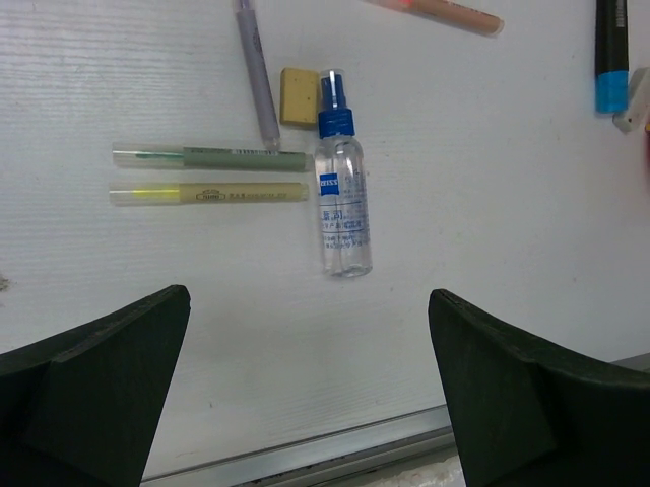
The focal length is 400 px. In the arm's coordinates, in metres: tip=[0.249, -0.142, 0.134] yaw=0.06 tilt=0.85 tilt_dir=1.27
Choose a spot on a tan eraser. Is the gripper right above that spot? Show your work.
Tan eraser: at (299, 103)
Going straight down, the gripper lands at: (245, 258)
Gap right in the picture ≈ 0.032 m
Gap up in the picture ≈ 0.097 m
Picture right, in the arm's axes = (cos(yaw), sin(yaw)) = (cos(0.06), sin(0.06)) = (0.998, 0.060)
Picture up, in the arm's axes = (-sin(yaw), cos(yaw)) = (-0.060, 0.998)
Move = gap right × picture right + gap up × picture up = 0.032 × (0.998, 0.060) + 0.097 × (-0.060, 0.998) = (0.026, 0.099) m
New position = tip + move = (0.249, -0.142) + (0.026, 0.099) = (0.275, -0.043) m
Distance to move = √(0.026² + 0.099²) = 0.102 m
Lined up (within 0.02 m)? 0.102 ≥ 0.02, so no
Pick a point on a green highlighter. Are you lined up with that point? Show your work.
Green highlighter: at (127, 156)
Going straight down, the gripper lands at: (245, 258)
Gap right in the picture ≈ -0.068 m
Gap up in the picture ≈ 0.062 m
Picture right, in the arm's axes = (cos(yaw), sin(yaw)) = (cos(0.06), sin(0.06)) = (0.998, 0.060)
Picture up, in the arm's axes = (-sin(yaw), cos(yaw)) = (-0.060, 0.998)
Move = gap right × picture right + gap up × picture up = -0.068 × (0.998, 0.060) + 0.062 × (-0.060, 0.998) = (-0.072, 0.058) m
New position = tip + move = (0.249, -0.142) + (-0.072, 0.058) = (0.177, -0.084) m
Distance to move = √((-0.072)² + 0.058²) = 0.092 m
Lined up (within 0.02 m)? 0.092 ≥ 0.02, so no
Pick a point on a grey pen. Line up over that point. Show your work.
Grey pen: at (254, 51)
Going straight down, the gripper lands at: (245, 258)
Gap right in the picture ≈ 0.005 m
Gap up in the picture ≈ 0.127 m
Picture right, in the arm's axes = (cos(yaw), sin(yaw)) = (cos(0.06), sin(0.06)) = (0.998, 0.060)
Picture up, in the arm's axes = (-sin(yaw), cos(yaw)) = (-0.060, 0.998)
Move = gap right × picture right + gap up × picture up = 0.005 × (0.998, 0.060) + 0.127 × (-0.060, 0.998) = (-0.003, 0.127) m
New position = tip + move = (0.249, -0.142) + (-0.003, 0.127) = (0.246, -0.015) m
Distance to move = √((-0.003)² + 0.127²) = 0.127 m
Lined up to begin with (within 0.02 m)? 0.127 ≥ 0.02, so no
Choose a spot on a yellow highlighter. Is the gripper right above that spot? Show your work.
Yellow highlighter: at (132, 193)
Going straight down, the gripper lands at: (245, 258)
Gap right in the picture ≈ -0.067 m
Gap up in the picture ≈ 0.041 m
Picture right, in the arm's axes = (cos(yaw), sin(yaw)) = (cos(0.06), sin(0.06)) = (0.998, 0.060)
Picture up, in the arm's axes = (-sin(yaw), cos(yaw)) = (-0.060, 0.998)
Move = gap right × picture right + gap up × picture up = -0.067 × (0.998, 0.060) + 0.041 × (-0.060, 0.998) = (-0.069, 0.037) m
New position = tip + move = (0.249, -0.142) + (-0.069, 0.037) = (0.180, -0.105) m
Distance to move = √((-0.069)² + 0.037²) = 0.078 m
Lined up (within 0.02 m)? 0.078 ≥ 0.02, so no
